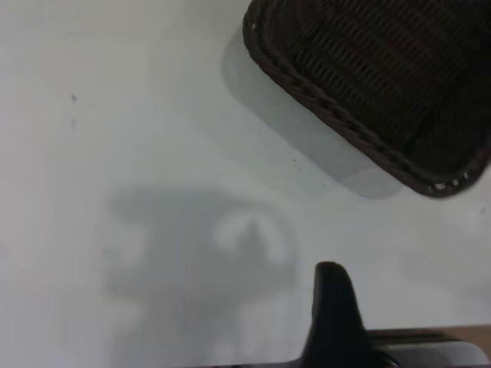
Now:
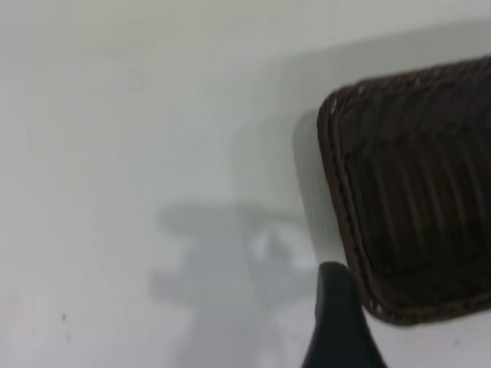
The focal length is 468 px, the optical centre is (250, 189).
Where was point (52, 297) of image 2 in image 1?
[67, 71]
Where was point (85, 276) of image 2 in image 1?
[107, 57]
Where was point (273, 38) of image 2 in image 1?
out of view
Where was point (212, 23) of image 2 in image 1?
out of view
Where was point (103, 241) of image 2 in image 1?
[134, 25]
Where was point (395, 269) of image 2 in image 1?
[438, 118]
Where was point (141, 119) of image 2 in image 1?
out of view
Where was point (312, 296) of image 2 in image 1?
on the gripper
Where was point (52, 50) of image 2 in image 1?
out of view
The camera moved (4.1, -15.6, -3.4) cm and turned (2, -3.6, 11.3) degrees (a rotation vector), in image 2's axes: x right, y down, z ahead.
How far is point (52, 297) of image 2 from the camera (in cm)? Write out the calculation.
Match in image 1: (67, 71)
Lens distortion: small
With the camera's turn undone = (67, 71) rotated by (-2, 3.6, -11.3) degrees = (84, 125)
Parallax in y = 125 - 297 = -172 px
Pixels from centre = 125 - 189 = -64 px
Depth = (focal length * move down - pixels from centre * move ahead) / parallax = (468 * (-15.6) - (-64) * (-3.4)) / (-172) = (-7300.8 - 217.6) / (-172) = -7518.4 / (-172) = 43.7 cm
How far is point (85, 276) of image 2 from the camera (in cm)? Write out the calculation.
Match in image 1: (107, 57)
Lens distortion: small
With the camera's turn undone = (107, 57) rotated by (-2, 3.6, -11.3) degrees = (119, 103)
Parallax in y = 103 - 276 = -173 px
Pixels from centre = 103 - 189 = -86 px
Depth = (focal length * move down - pixels from centre * move ahead) / parallax = (468 * (-15.6) - (-86) * (-3.4)) / (-173) = (-7300.8 - 292.4) / (-173) = -7593.2 / (-173) = 43.9 cm
